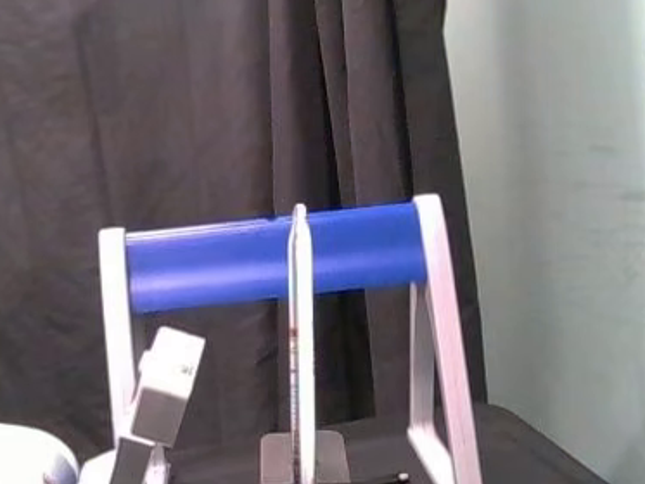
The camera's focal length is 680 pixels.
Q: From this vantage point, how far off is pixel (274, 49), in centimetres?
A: 109.5 cm
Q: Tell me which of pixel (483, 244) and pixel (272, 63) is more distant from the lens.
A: pixel (483, 244)
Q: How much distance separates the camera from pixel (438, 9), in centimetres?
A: 93.9 cm
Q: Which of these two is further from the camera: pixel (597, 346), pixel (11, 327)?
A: pixel (11, 327)
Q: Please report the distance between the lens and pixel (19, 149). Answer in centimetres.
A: 125.3 cm
